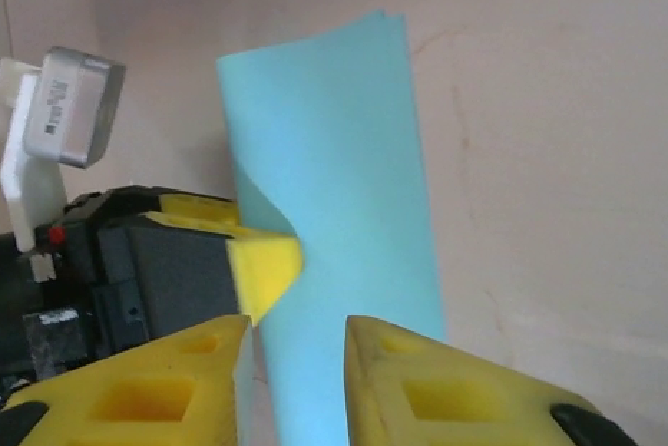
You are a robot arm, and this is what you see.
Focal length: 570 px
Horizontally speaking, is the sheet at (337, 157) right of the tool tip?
yes
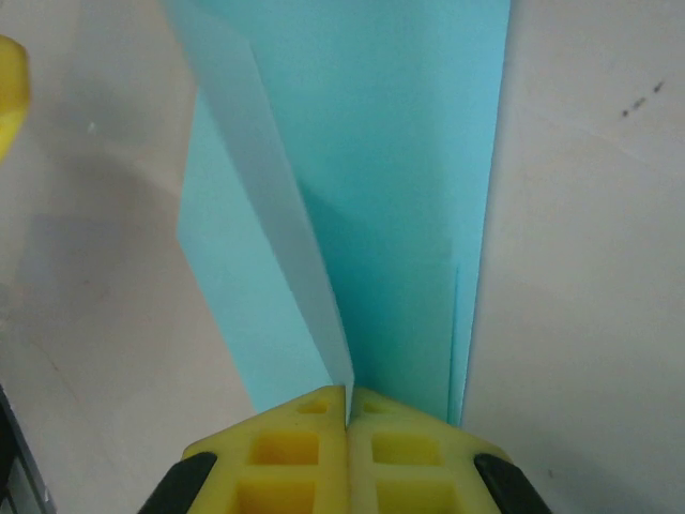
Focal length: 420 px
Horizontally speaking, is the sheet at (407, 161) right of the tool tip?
yes
